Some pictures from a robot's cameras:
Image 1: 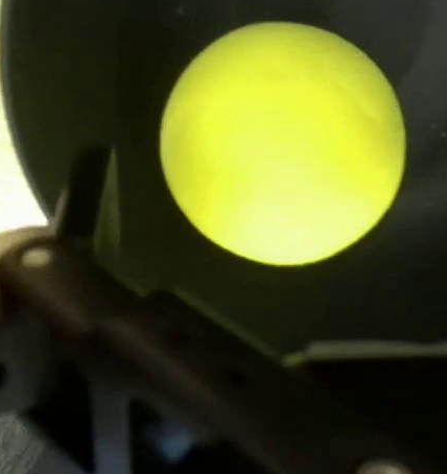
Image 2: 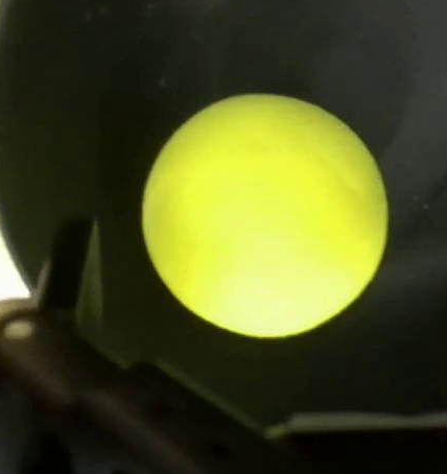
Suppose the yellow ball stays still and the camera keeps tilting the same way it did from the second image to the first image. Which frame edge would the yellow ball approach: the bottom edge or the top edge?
the top edge
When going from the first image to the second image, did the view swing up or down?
up
